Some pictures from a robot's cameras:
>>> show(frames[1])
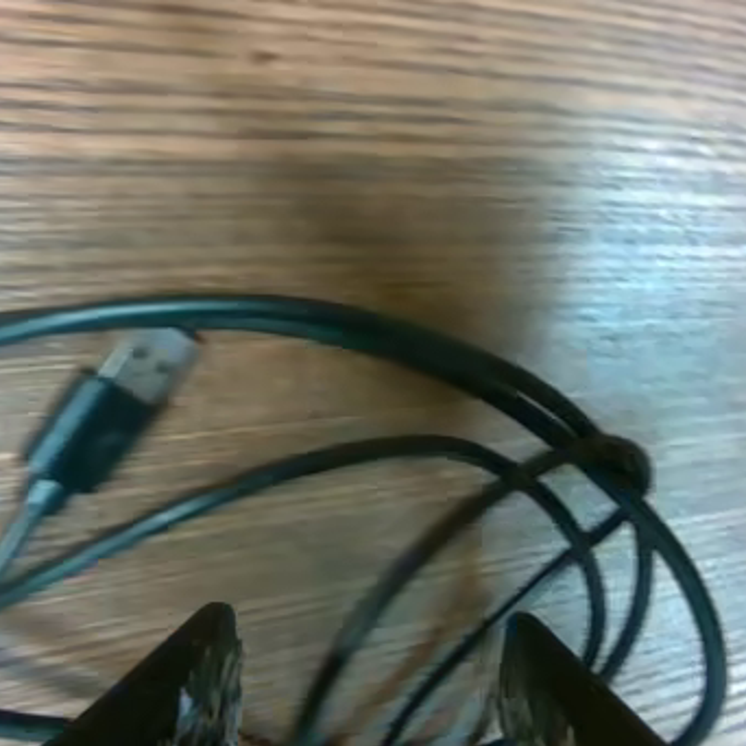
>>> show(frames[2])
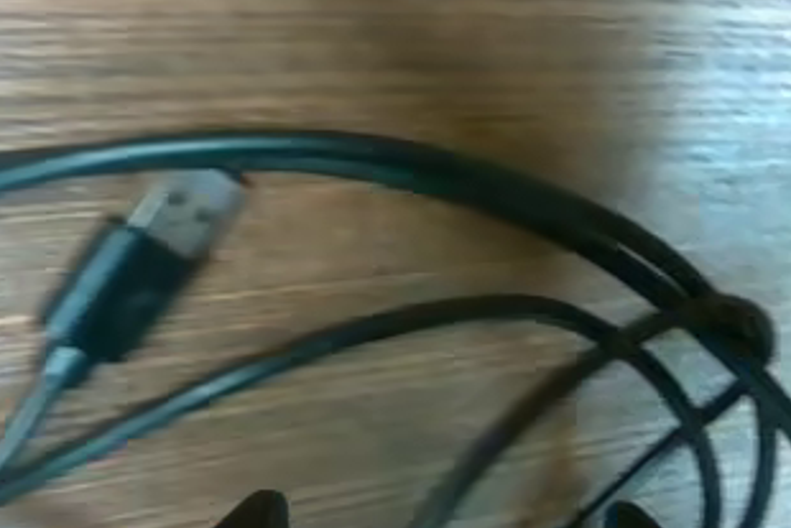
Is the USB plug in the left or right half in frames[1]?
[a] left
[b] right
[a] left

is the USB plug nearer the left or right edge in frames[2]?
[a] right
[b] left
[b] left

